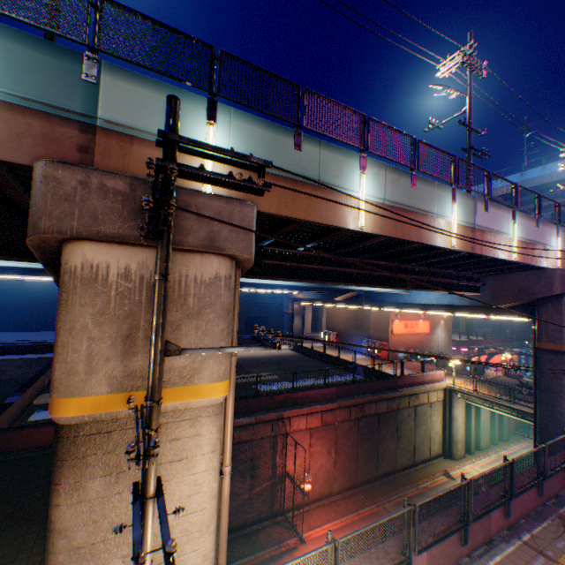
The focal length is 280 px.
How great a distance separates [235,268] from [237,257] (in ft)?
1.03

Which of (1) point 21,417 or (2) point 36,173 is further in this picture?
(1) point 21,417

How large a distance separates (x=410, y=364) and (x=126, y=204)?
33.0 metres

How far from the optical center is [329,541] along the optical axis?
5566mm

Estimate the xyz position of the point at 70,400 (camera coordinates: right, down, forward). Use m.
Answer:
(-3.77, 2.09, 5.01)

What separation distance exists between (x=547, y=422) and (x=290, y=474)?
14844 millimetres

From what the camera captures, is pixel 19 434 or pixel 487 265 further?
pixel 487 265

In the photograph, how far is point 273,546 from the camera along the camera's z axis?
48.8ft

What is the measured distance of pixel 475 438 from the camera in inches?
1018

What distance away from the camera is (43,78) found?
550 centimetres

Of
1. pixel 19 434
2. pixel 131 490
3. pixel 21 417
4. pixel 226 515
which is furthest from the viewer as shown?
pixel 21 417

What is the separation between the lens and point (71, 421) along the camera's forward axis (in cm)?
504

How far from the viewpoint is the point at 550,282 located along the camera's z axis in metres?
15.6

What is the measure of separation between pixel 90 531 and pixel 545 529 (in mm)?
12939

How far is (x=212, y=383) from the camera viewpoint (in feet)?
20.2

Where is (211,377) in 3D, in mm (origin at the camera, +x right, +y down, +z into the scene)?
(-1551, 2071, 6164)

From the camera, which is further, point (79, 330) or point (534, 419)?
point (534, 419)

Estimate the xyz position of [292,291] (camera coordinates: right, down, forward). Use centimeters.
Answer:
(138, 126, 3850)

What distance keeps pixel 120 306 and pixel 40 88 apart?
451cm

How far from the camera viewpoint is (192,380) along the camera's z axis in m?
5.98

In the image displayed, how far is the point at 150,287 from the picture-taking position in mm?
5637

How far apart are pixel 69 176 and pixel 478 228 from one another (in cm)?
1471

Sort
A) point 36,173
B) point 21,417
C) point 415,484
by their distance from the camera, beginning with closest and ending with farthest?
1. point 36,173
2. point 21,417
3. point 415,484
